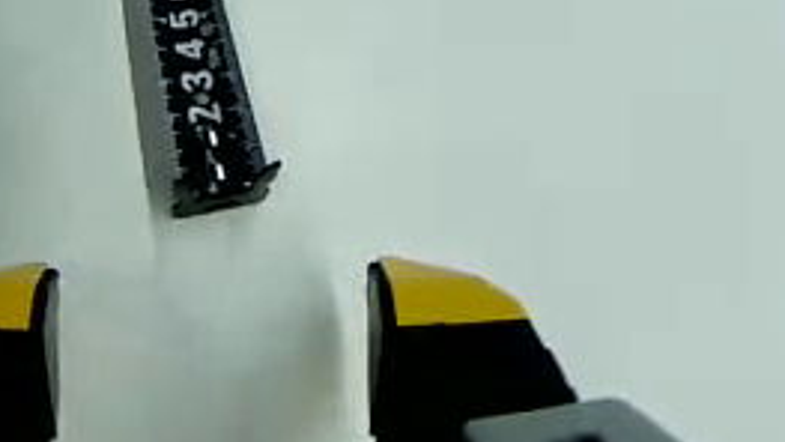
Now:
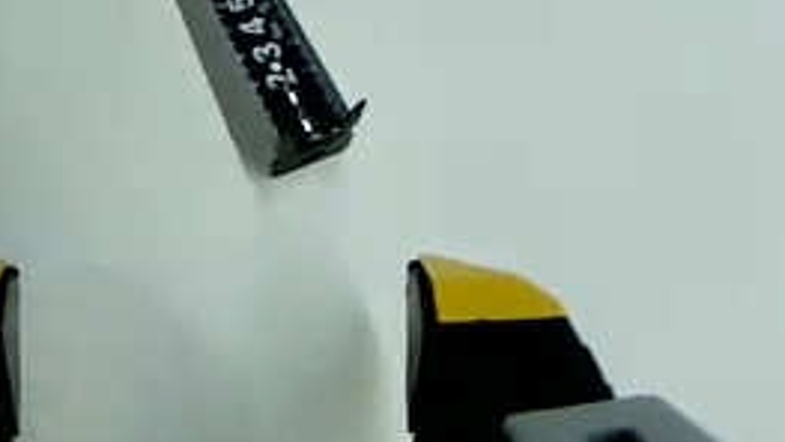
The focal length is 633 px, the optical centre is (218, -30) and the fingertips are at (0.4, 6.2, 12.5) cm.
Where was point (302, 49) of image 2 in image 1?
[237, 83]
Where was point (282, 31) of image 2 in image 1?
[218, 61]
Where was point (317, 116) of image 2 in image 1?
[233, 162]
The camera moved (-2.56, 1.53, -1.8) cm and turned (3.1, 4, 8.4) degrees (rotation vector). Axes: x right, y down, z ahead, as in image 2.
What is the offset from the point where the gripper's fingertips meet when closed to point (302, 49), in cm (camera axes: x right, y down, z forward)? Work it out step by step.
In image 1: (237, 83)
Lens distortion: small
Without the rotation = (237, 83) rotated by (-3.1, -4, -8.4) degrees = (212, 118)
Parallax in x = 212 - 302 = -90 px
Pixels from centre = 212 - 218 = -6 px
Depth = (focal length * move right - pixels from centre * move ahead) / parallax = (633 * (-2.56) - (-6) * (-1.8)) / (-90) = (-1620.48 - 10.8) / (-90) = -1631.28 / (-90) = 18.1 cm
Right of the camera = (x - centre x) * depth / focal length = (302 - 218) * 18.1 / 633 = 2.4 cm
Down from the camera = (y - centre y) * depth / focal length = (49 - (-30)) * 18.1 / 633 = 2.3 cm
Offset = (right, down, depth) - fingertips = (2.4, 2.3, 18.1) - (0.4, 6.2, 12.5) = (2.0, -3.9, 5.6) cm
Between the fingers? no
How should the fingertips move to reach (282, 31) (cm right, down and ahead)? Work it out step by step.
In image 1: (218, 61)
Lens distortion: small
Without the rotation = (218, 61) rotated by (-3.1, -4, -8.4) degrees = (190, 99)
Parallax in x = 190 - 282 = -92 px
Pixels from centre = 190 - 218 = -28 px
Depth = (focal length * move right - pixels from centre * move ahead) / parallax = (633 * (-2.56) - (-28) * (-1.8)) / (-92) = (-1620.48 - 50.4) / (-92) = -1670.88 / (-92) = 18.2 cm
Right of the camera = (x - centre x) * depth / focal length = (282 - 218) * 18.2 / 633 = 1.8 cm
Down from the camera = (y - centre y) * depth / focal length = (31 - (-30)) * 18.2 / 633 = 1.8 cm
Offset = (right, down, depth) - fingertips = (1.8, 1.8, 18.2) - (0.4, 6.2, 12.5) = (1.4, -4.4, 5.7) cm
Between the fingers? no
